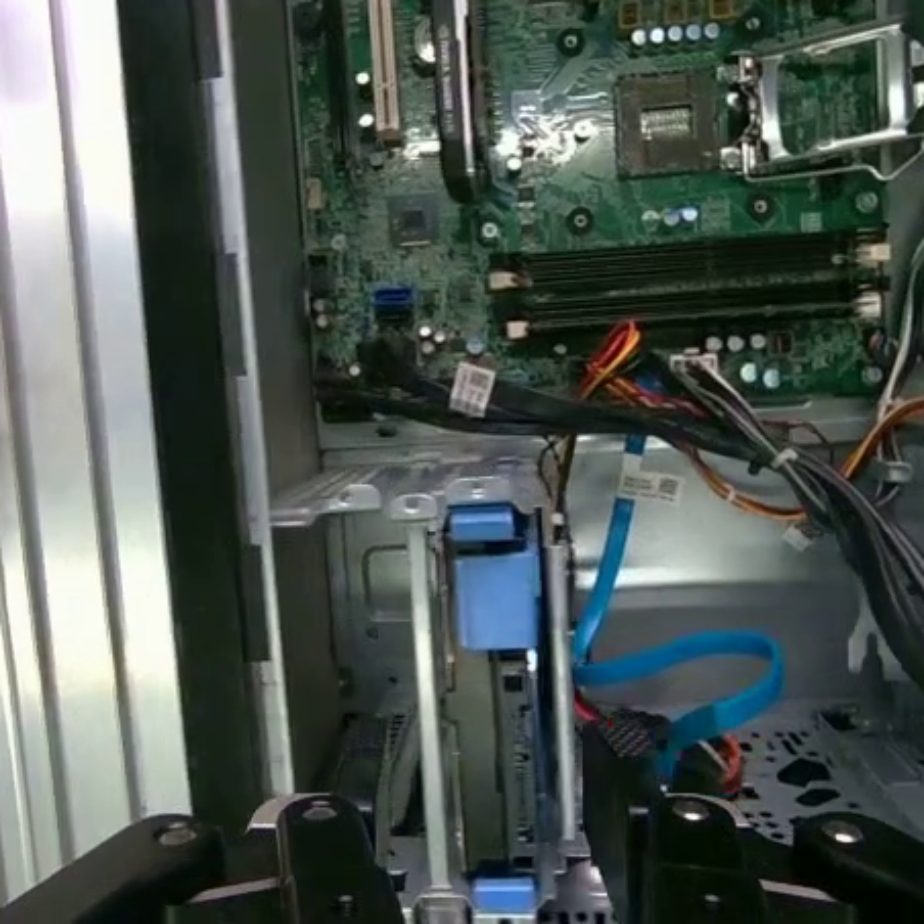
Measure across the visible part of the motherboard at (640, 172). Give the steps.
Real size ≈ 23.8 cm
Edge pixels: (303, 172), (869, 172)
Size in pixels = 869 - 303 = 566 px
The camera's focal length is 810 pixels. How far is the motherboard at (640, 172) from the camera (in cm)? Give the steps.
Distance = focal length × real size / size in pixels = 810 × 23.8 / 566 = 34.1 cm
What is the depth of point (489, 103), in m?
0.346
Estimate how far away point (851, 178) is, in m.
0.334
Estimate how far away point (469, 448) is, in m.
0.369
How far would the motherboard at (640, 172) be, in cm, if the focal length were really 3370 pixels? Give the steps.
Distance = focal length × real size / size in pixels = 3370 × 23.8 / 566 = 141.7 cm
